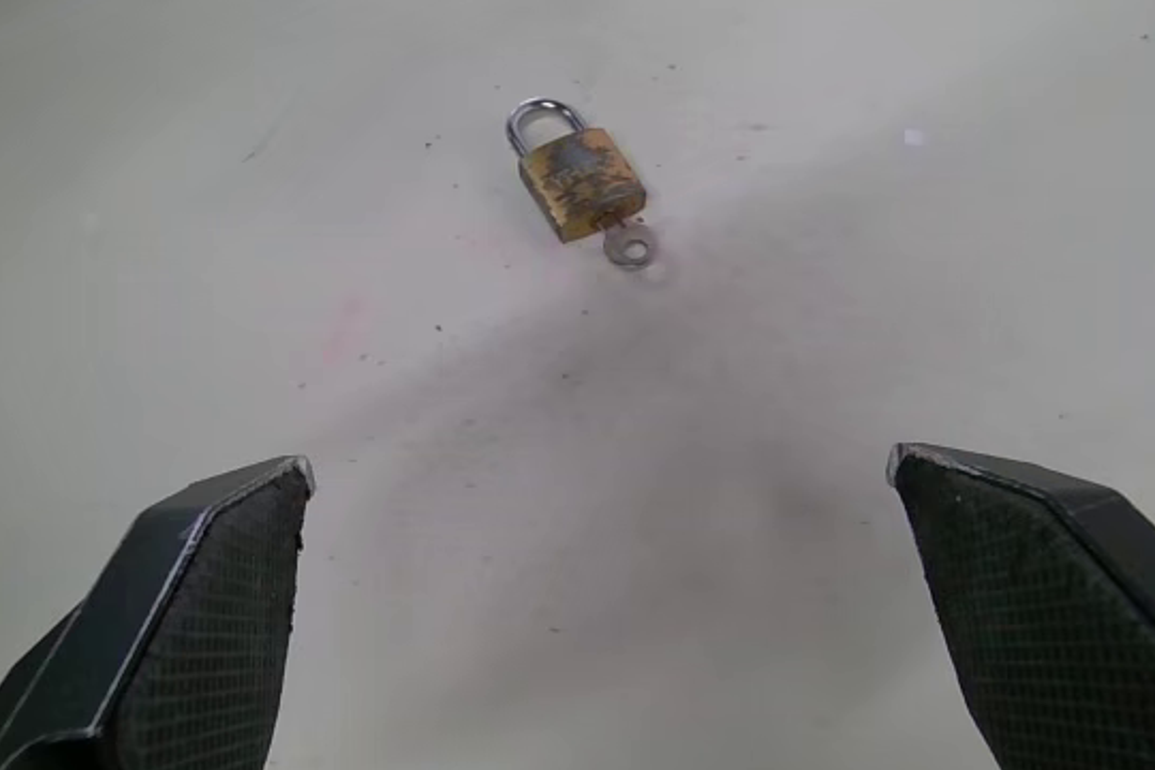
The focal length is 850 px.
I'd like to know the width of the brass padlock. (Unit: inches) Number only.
1.0
